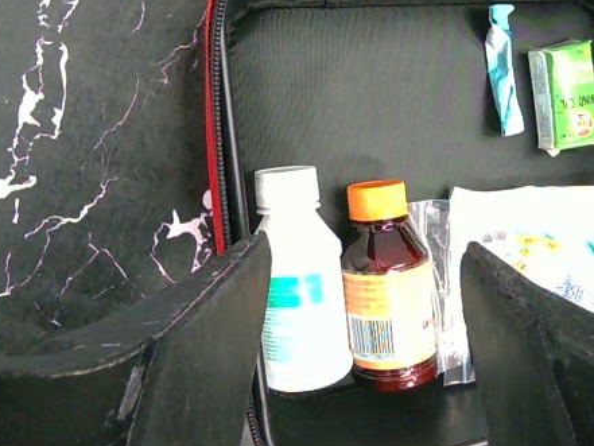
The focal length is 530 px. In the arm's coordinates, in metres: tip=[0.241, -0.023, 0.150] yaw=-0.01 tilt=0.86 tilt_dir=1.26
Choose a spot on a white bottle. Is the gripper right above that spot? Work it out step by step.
White bottle: at (305, 334)
Spot straight below the gripper: (297, 213)
Gap right in the picture ≈ 0.002 m
Gap up in the picture ≈ -0.054 m
Picture right, in the arm's axes = (cos(yaw), sin(yaw)) = (cos(-0.01), sin(-0.01)) = (1.000, -0.010)
Picture up, in the arm's axes = (-sin(yaw), cos(yaw)) = (0.010, 1.000)
Move = gap right × picture right + gap up × picture up = 0.002 × (1.000, -0.010) + (-0.054) × (0.010, 1.000) = (0.001, -0.054) m
Target = tip + move = (0.241, -0.023) + (0.001, -0.054) = (0.242, -0.077) m
Distance to move = √(0.001² + (-0.054)²) = 0.054 m
Lined up (within 0.02 m)? 0.054 ≥ 0.02, so no
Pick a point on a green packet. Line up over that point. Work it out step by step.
Green packet: at (562, 66)
Spot straight below the gripper: (297, 213)
Gap right in the picture ≈ 0.147 m
Gap up in the picture ≈ 0.075 m
Picture right, in the arm's axes = (cos(yaw), sin(yaw)) = (cos(-0.01), sin(-0.01)) = (1.000, -0.010)
Picture up, in the arm's axes = (-sin(yaw), cos(yaw)) = (0.010, 1.000)
Move = gap right × picture right + gap up × picture up = 0.147 × (1.000, -0.010) + 0.075 × (0.010, 1.000) = (0.148, 0.074) m
Target = tip + move = (0.241, -0.023) + (0.148, 0.074) = (0.389, 0.051) m
Distance to move = √(0.148² + 0.074²) = 0.165 m
Already lined up (within 0.02 m)? 0.165 ≥ 0.02, so no
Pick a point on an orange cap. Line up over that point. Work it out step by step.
Orange cap: at (373, 200)
Spot straight below the gripper: (297, 213)
Gap right in the picture ≈ 0.036 m
Gap up in the picture ≈ 0.005 m
Picture right, in the arm's axes = (cos(yaw), sin(yaw)) = (cos(-0.01), sin(-0.01)) = (1.000, -0.010)
Picture up, in the arm's axes = (-sin(yaw), cos(yaw)) = (0.010, 1.000)
Move = gap right × picture right + gap up × picture up = 0.036 × (1.000, -0.010) + 0.005 × (0.010, 1.000) = (0.036, 0.005) m
Target = tip + move = (0.241, -0.023) + (0.036, 0.005) = (0.277, -0.018) m
Distance to move = √(0.036² + 0.005²) = 0.036 m
Already lined up (within 0.02 m)? 0.036 ≥ 0.02, so no
